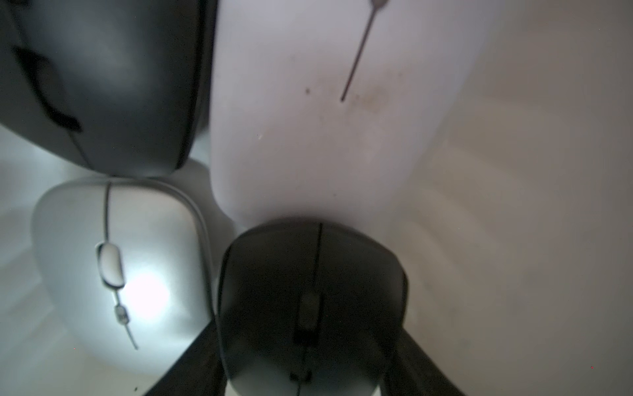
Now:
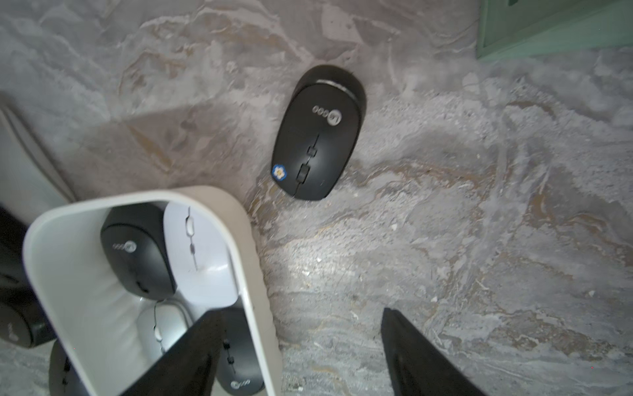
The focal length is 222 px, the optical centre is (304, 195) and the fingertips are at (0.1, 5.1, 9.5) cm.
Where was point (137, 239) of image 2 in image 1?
out of view
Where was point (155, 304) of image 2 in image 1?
[107, 180]
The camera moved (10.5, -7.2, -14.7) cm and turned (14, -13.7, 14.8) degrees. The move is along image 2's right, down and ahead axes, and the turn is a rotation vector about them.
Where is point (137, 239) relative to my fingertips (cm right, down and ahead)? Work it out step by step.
In image 1: out of view, so can't triangulate
Depth by eye ≈ 18.8 cm
Right of the camera ≈ -14.1 cm
Down from the camera ≈ 3.5 cm
Offset = (right, down, depth) - fingertips = (-14.1, 3.5, 18.8) - (0.1, 5.1, 9.5) = (-14.2, -1.6, 9.3) cm
Is that point where the fingertips would close? no
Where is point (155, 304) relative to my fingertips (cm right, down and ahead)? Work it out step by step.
In image 1: (107, 180)
Lens distortion: small, but non-square pixels can throw off triangulation
Depth by eye ≈ 22.6 cm
Right of the camera ≈ -15.1 cm
Down from the camera ≈ 10.4 cm
Offset = (right, down, depth) - fingertips = (-15.1, 10.4, 22.6) - (0.1, 5.1, 9.5) = (-15.2, 5.3, 13.1) cm
Is that point where the fingertips would close? no
